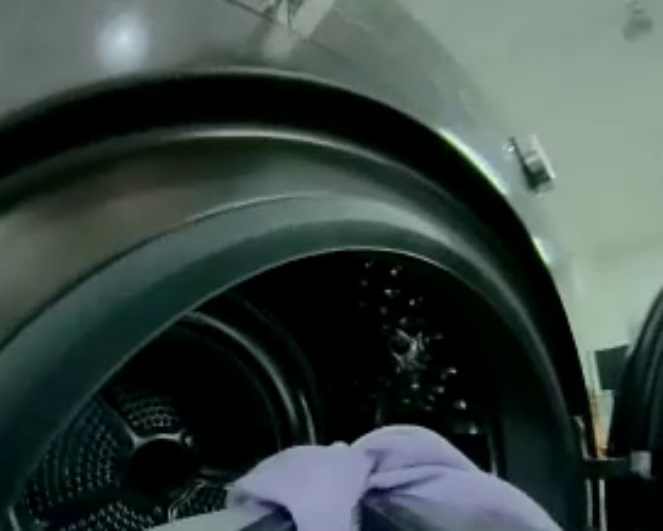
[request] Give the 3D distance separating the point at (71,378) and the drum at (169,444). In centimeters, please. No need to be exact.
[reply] 50
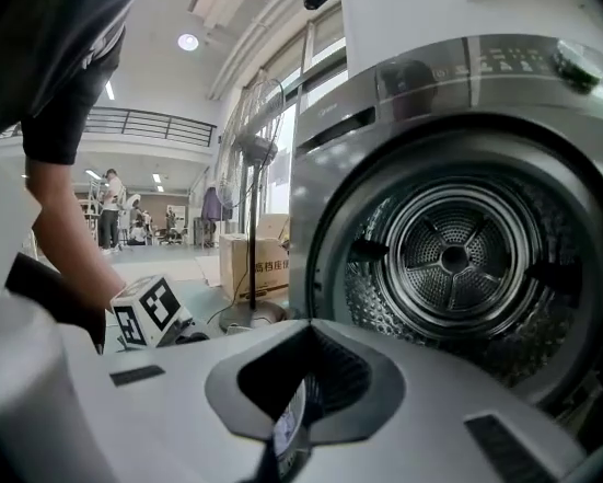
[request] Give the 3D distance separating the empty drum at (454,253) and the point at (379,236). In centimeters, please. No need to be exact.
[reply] 29
